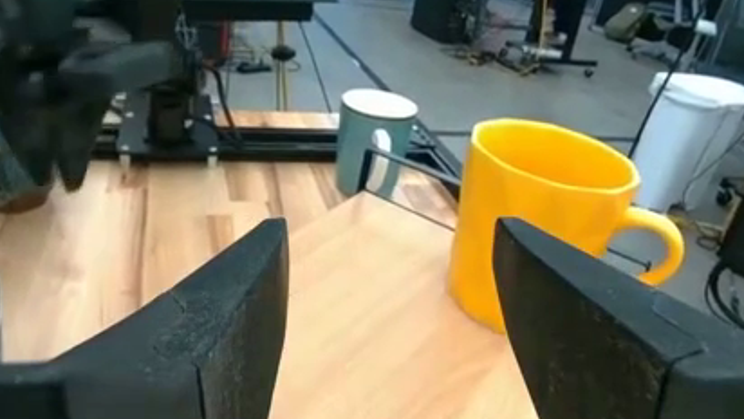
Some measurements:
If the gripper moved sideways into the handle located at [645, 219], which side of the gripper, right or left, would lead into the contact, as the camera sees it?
Right.
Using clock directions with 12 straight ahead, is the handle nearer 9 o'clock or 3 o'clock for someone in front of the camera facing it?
9 o'clock.
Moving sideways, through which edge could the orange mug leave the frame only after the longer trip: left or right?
Left.
